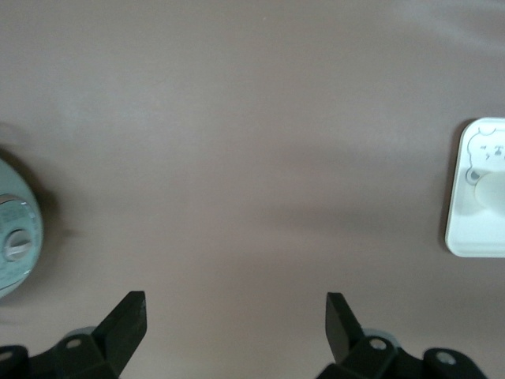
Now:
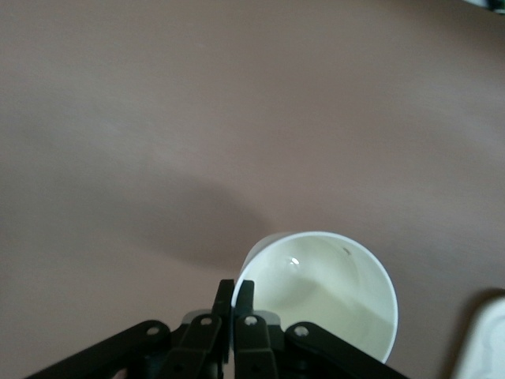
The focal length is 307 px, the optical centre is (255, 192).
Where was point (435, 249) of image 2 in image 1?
[429, 106]
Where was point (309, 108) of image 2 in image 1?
[338, 41]
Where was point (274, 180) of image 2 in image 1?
[328, 91]
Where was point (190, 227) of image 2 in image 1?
[285, 133]
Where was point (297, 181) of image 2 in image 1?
[341, 87]
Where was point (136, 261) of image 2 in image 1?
[259, 163]
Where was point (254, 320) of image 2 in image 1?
on the gripper
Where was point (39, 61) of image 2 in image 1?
[165, 56]
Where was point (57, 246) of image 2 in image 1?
[209, 168]
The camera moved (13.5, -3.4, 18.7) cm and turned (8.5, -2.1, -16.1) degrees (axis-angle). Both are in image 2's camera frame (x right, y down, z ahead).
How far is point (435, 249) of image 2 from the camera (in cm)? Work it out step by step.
Match in image 1: (429, 106)
Lens distortion: small
Without the rotation = (429, 106) rotated by (-8.5, 2.1, 16.1) degrees = (452, 204)
Parallax in y = 204 - 249 = -45 px
Pixels from centre = 204 - 192 = 12 px
Depth = (focal length * move down - pixels from centre * move ahead) / parallax = (307 * (-3.4) - 12 * 18.7) / (-45) = (-1043.8 - 224.4) / (-45) = -1268.2 / (-45) = 28.2 cm
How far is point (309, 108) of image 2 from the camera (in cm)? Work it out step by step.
Match in image 1: (338, 41)
Lens distortion: small
Without the rotation = (338, 41) rotated by (-8.5, 2.1, 16.1) degrees = (376, 121)
Parallax in x = 376 - 309 = 67 px
Pixels from centre = 376 - 255 = 121 px
Depth = (focal length * move right - pixels from centre * move ahead) / parallax = (307 * 13.5 - 121 * 18.7) / 67 = (4144.5 - 2262.7) / 67 = 1881.8 / 67 = 28.1 cm
